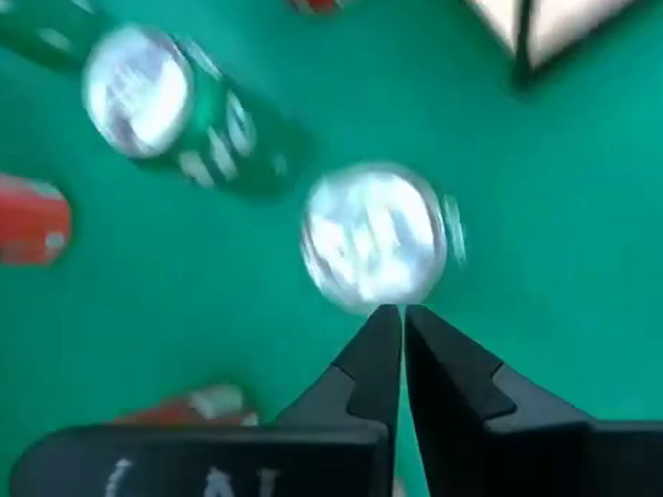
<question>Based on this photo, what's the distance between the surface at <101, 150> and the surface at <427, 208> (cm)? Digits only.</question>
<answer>30.4</answer>
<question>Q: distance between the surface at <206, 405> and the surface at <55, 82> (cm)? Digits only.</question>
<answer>29.6</answer>
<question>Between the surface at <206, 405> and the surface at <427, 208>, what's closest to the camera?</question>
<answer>surface at <427, 208></answer>
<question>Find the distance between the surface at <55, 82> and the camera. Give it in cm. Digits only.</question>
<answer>39.6</answer>
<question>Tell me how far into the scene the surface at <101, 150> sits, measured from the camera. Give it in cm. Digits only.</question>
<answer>37.6</answer>
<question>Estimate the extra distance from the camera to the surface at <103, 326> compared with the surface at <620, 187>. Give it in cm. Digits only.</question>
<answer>11.2</answer>
